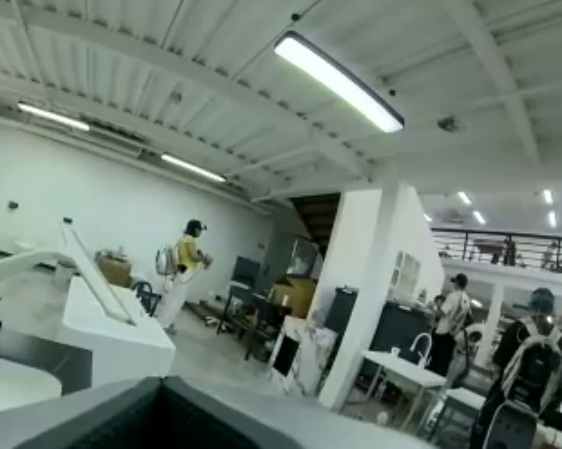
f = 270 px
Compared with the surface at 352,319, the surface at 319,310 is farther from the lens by 74 centimeters.
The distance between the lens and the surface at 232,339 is 438 centimeters.
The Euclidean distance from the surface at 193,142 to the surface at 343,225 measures 256 centimeters.
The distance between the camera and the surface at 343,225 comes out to 426 centimeters.
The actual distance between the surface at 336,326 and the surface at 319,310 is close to 40 centimeters.
